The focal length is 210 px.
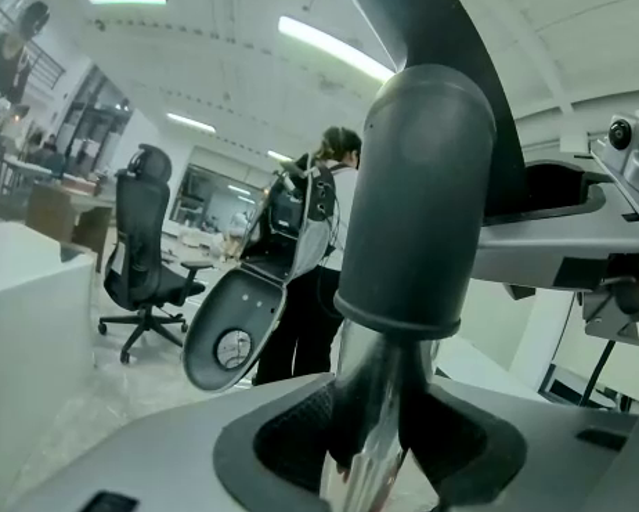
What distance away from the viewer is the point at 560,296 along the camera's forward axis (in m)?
0.725

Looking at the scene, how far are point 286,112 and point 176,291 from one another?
3341mm

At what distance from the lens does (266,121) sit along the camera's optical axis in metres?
3.708

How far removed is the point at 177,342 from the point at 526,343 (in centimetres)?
223.2

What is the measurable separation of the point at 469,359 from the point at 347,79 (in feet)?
9.883

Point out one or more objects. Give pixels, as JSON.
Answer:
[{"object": "dark grey neck collar", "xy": [419, 199]}, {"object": "chrome wand", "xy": [364, 385]}]

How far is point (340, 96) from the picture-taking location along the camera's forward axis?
224.5cm

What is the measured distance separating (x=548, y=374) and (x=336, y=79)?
361.8 centimetres

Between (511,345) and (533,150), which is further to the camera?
(533,150)

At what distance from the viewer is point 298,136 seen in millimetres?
3950

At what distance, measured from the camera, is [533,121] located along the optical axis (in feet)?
3.711

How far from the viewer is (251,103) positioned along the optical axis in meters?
3.220

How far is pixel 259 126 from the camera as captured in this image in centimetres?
398.2

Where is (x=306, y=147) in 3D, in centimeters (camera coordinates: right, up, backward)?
(-34.3, 231.4, -429.7)

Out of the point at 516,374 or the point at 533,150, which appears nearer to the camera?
the point at 516,374

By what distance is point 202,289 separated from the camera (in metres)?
1.386

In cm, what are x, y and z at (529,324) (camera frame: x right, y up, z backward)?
(132.1, -43.5, -87.3)
